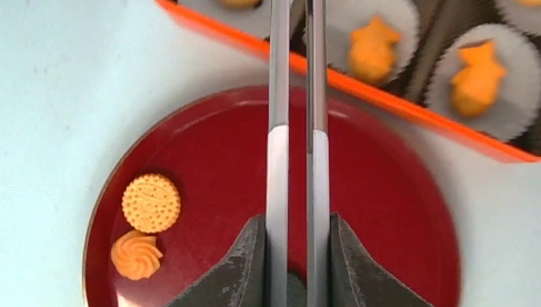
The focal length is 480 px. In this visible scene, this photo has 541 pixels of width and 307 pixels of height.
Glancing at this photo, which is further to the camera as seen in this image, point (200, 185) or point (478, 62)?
point (200, 185)

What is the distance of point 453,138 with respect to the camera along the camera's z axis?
0.370 meters

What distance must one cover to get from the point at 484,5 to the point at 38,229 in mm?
416

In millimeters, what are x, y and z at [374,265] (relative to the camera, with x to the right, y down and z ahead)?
(23, 24, 101)

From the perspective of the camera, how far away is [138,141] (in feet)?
1.278

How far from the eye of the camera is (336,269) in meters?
0.106

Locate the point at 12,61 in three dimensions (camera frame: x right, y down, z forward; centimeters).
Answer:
(-22.2, -7.9, 43.4)

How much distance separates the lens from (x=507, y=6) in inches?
14.29

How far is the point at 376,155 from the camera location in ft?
1.275

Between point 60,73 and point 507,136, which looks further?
point 60,73

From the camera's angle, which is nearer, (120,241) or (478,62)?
(478,62)

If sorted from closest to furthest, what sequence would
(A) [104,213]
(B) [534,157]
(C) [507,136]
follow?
(B) [534,157] < (C) [507,136] < (A) [104,213]

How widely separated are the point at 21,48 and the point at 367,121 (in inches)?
11.96

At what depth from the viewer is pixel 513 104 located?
36.9cm

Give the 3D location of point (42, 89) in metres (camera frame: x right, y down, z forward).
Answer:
(-0.196, -0.055, 0.430)

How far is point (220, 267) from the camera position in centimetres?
10.3

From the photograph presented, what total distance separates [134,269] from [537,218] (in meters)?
0.334

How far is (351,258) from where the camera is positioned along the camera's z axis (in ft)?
0.347

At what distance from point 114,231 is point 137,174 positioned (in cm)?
5.2

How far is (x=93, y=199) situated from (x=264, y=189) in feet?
0.489

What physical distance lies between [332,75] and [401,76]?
0.207 feet

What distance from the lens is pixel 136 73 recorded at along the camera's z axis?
0.420 meters

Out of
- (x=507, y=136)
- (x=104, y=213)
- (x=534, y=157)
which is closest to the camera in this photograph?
(x=534, y=157)
